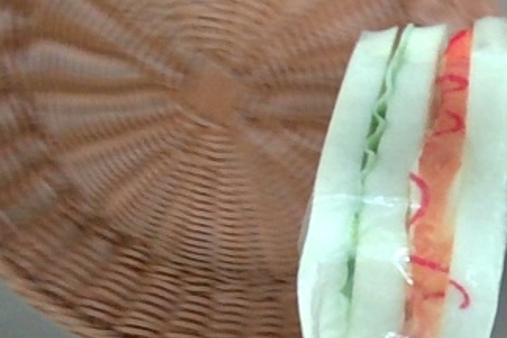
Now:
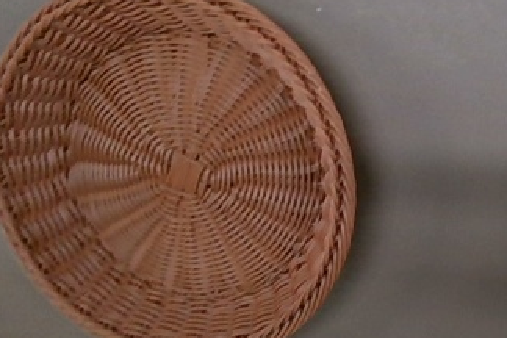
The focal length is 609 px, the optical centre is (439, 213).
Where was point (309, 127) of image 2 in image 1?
hidden
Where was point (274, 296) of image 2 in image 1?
hidden
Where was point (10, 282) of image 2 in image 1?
out of view
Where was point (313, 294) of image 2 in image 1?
hidden
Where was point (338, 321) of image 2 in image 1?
hidden
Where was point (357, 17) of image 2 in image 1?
out of view
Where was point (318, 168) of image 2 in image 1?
hidden
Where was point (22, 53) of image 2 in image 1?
out of view
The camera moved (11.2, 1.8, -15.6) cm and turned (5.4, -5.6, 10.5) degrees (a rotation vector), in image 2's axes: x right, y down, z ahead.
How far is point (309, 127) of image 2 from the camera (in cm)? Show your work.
Match in image 1: hidden, so can't triangulate
Depth: about 46.4 cm
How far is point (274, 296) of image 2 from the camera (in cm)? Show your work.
Match in image 1: hidden, so can't triangulate
Depth: about 48.3 cm
